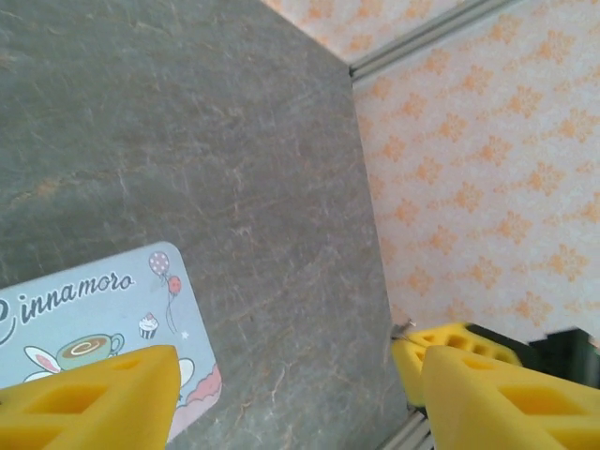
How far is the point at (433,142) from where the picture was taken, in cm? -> 74.1 cm
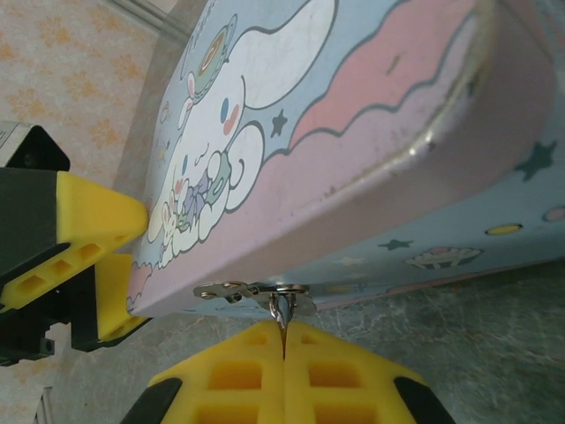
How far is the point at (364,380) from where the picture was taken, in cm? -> 6.6 cm
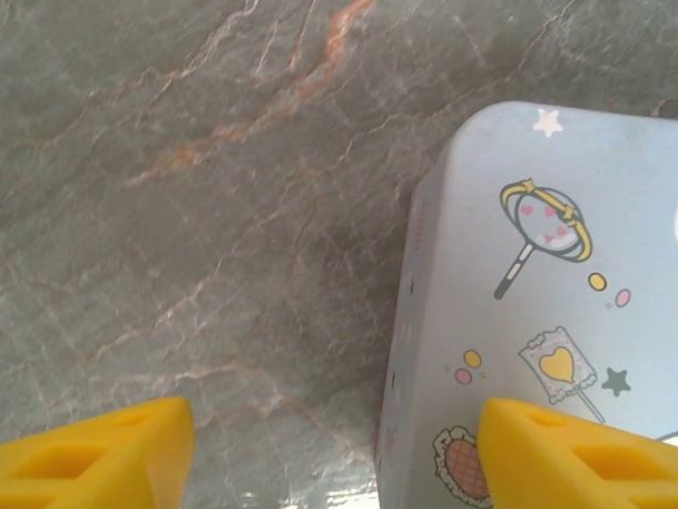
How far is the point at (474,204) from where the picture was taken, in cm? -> 9.3 cm
